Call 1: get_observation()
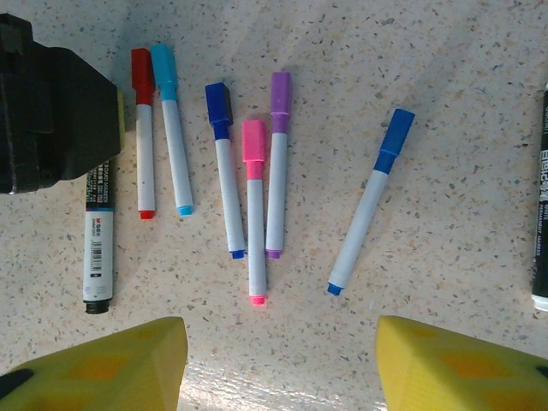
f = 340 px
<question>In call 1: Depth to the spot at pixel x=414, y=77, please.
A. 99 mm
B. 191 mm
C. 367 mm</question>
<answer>B</answer>
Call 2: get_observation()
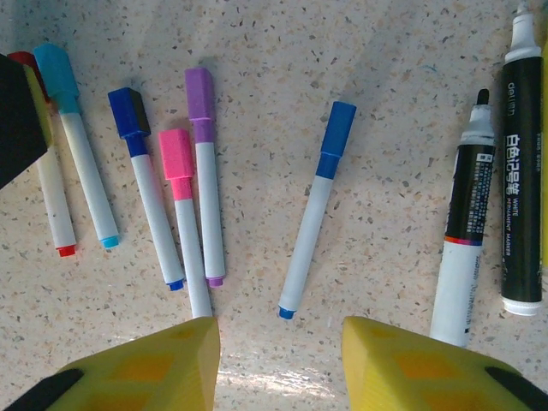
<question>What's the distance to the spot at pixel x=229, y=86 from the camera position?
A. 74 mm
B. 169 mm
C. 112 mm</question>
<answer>B</answer>
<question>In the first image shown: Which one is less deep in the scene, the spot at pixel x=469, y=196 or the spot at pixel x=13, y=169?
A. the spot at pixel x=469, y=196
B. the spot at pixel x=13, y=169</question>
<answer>B</answer>
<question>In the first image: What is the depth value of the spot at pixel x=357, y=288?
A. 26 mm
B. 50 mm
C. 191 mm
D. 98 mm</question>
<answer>C</answer>
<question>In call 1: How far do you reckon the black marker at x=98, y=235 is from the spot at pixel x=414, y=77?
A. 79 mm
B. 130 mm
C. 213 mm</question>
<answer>C</answer>
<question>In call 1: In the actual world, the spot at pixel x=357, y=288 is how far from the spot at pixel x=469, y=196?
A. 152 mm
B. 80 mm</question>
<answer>B</answer>
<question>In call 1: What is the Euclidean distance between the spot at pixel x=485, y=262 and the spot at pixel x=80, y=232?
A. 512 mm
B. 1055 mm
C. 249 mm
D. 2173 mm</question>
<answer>C</answer>
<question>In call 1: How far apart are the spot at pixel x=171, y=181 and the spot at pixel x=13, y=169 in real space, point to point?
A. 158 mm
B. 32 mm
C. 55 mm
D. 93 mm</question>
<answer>D</answer>
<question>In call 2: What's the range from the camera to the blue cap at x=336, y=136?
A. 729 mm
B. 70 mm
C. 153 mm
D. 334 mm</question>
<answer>C</answer>
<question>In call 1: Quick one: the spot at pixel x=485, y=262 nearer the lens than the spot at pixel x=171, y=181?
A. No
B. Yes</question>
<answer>B</answer>
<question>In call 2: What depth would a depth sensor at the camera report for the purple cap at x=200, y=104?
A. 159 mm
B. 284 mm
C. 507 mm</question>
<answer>A</answer>
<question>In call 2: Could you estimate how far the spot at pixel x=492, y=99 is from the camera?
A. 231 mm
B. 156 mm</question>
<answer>B</answer>
